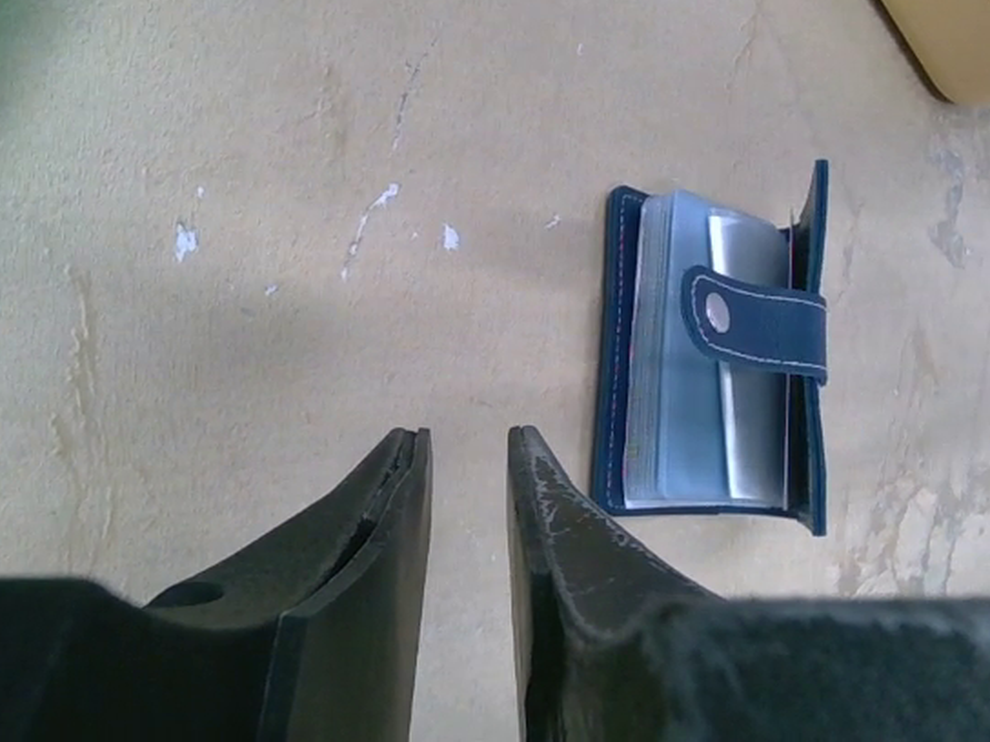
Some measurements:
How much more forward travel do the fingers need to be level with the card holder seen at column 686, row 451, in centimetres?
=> 4.9 cm forward.
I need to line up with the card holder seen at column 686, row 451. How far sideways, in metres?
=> Looks like 0.062 m right.
